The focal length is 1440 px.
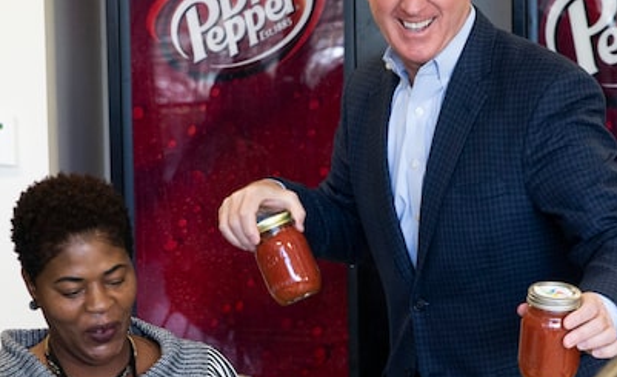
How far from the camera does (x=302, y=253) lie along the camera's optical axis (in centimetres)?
214

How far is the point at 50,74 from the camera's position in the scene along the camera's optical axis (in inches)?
141

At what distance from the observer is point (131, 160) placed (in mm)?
3654

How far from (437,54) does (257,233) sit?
1.45 feet

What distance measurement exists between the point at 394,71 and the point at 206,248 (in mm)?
1301

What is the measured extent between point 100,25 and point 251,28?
745mm

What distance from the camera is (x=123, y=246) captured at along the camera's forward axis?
2.26 meters

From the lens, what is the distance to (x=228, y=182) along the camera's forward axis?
3639 millimetres

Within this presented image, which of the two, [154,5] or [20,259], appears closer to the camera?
[20,259]

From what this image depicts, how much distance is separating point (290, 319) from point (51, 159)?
71cm

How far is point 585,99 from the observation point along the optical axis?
2300 millimetres

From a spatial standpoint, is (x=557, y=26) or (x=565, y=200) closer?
(x=565, y=200)

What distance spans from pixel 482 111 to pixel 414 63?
14cm

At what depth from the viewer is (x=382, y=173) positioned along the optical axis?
2.40 meters

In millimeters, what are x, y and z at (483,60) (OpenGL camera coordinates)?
(289, 210, -2362)

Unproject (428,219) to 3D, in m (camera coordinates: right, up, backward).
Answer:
(0.19, -0.05, -2.30)

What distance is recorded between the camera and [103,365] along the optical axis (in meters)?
2.24

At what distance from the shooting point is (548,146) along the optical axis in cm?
226

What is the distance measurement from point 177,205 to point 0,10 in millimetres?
629

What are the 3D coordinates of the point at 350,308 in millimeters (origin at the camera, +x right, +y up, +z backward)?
(105, -303, -3628)

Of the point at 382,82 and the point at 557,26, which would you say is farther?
the point at 557,26
